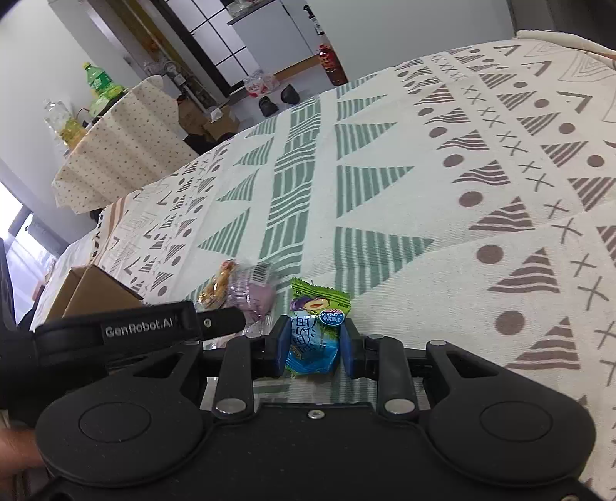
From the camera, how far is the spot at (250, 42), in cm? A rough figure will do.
197cm
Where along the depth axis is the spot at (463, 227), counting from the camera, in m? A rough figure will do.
0.17m
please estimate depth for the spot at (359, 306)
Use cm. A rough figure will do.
18cm
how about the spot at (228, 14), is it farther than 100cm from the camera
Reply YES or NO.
YES
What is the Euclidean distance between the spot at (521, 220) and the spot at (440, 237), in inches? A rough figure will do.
2in
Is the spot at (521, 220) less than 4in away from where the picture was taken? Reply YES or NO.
NO
